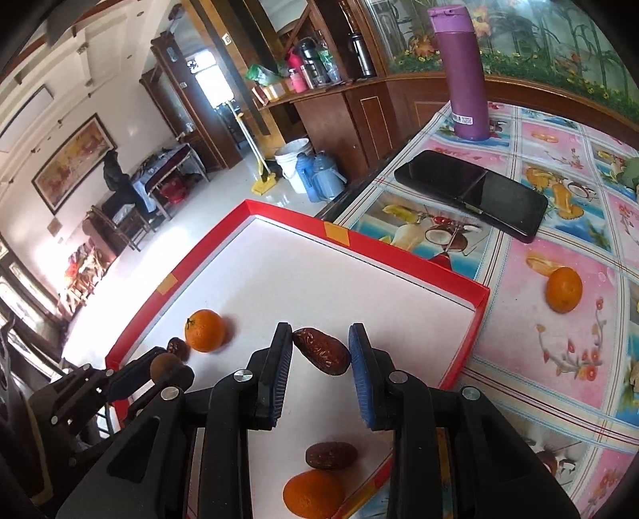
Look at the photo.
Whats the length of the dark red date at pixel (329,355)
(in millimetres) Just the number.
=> 32
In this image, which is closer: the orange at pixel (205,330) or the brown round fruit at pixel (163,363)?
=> brown round fruit
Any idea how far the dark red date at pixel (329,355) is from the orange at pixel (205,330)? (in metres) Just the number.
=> 0.106
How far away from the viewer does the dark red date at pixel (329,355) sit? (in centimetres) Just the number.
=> 11.3
